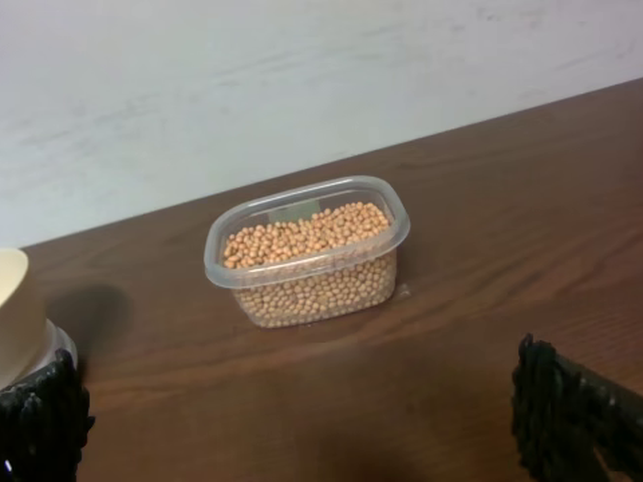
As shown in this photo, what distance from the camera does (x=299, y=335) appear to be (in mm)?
346

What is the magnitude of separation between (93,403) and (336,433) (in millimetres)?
199

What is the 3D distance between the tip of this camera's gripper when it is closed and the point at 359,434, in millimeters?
190

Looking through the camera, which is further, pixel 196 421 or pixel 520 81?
pixel 520 81

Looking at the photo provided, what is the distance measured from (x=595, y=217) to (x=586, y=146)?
0.147 metres

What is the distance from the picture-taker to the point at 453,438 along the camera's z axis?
0.250m

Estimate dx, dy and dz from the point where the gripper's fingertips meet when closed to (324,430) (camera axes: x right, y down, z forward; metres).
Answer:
(0.009, 0.083, 0.176)

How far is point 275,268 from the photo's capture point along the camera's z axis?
0.305 metres

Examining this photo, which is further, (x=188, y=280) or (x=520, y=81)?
(x=520, y=81)

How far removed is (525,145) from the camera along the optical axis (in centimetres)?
53.2

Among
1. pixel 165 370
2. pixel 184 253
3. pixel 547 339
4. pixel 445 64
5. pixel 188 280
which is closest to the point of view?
pixel 547 339

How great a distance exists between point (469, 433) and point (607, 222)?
0.238 m

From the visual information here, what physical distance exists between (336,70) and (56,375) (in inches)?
20.92

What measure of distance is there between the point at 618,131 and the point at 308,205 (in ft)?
1.233

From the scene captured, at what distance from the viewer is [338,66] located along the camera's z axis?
550 mm

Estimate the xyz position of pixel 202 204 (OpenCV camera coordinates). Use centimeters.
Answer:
(-16.7, -5.2, 59.9)

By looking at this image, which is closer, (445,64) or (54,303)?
(54,303)

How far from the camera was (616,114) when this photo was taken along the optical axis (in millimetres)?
548

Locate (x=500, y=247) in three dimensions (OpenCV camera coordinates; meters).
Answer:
(0.152, 0.005, 0.383)

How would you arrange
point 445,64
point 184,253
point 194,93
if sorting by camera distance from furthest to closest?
point 445,64, point 194,93, point 184,253

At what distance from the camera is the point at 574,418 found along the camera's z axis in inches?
2.89

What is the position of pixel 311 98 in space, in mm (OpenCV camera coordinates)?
(-14, -185, 564)

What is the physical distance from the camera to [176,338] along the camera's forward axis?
0.374 m

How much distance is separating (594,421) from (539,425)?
0.014 meters

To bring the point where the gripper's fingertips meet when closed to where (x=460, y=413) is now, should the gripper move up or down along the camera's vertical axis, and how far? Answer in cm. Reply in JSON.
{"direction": "down", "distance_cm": 6.7}

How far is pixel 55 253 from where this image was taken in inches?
22.71

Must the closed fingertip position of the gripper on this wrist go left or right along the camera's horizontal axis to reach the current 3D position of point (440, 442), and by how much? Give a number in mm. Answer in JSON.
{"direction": "right", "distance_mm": 74}
